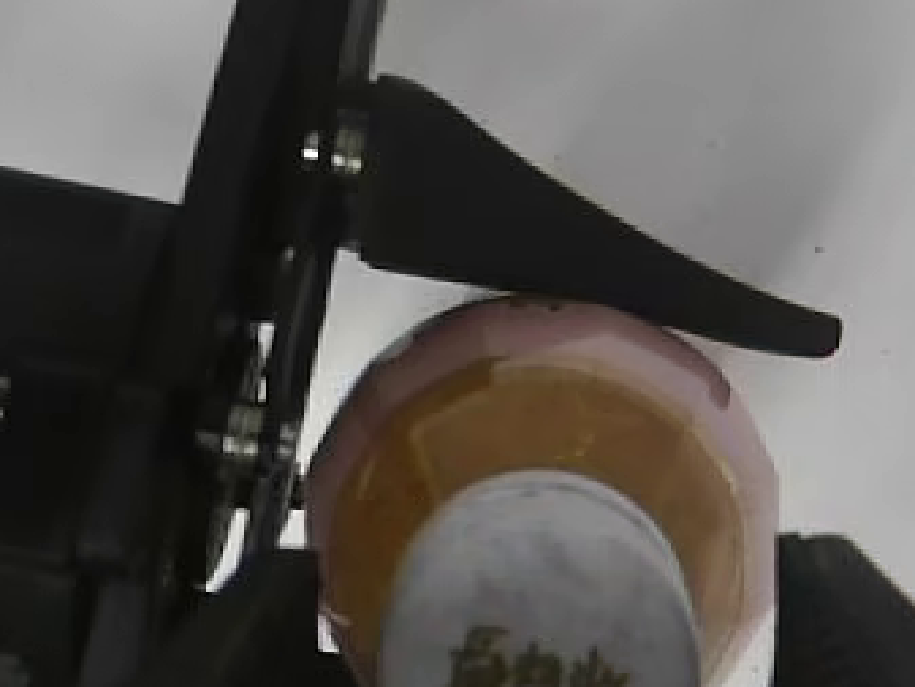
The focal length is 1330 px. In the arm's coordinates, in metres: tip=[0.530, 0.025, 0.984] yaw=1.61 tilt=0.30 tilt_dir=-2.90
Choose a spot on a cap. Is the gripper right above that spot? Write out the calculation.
Cap: pixel (536, 650)
Going straight down, the gripper lands at: (547, 643)
Error right in the image ≈ -0.001 m
Error up in the image ≈ 0.001 m
Image right, in the arm's axes = (cos(yaw), sin(yaw)) = (cos(1.61), sin(1.61)) = (-0.039, 0.999)
Image up, in the arm's axes = (-sin(yaw), cos(yaw)) = (-0.999, -0.039)
Move = error right × image right + error up × image up = -0.001 × (-0.039, 0.999) + 0.001 × (-0.999, -0.039) = (-0.001, -0.001) m
New position = tip + move = (0.530, 0.025) + (-0.001, -0.001) = (0.529, 0.024) m
Distance to move = √((-0.001)² + (-0.001)²) = 0.001 m
Lined up (within 0.02 m)? 0.001 < 0.02, so yes
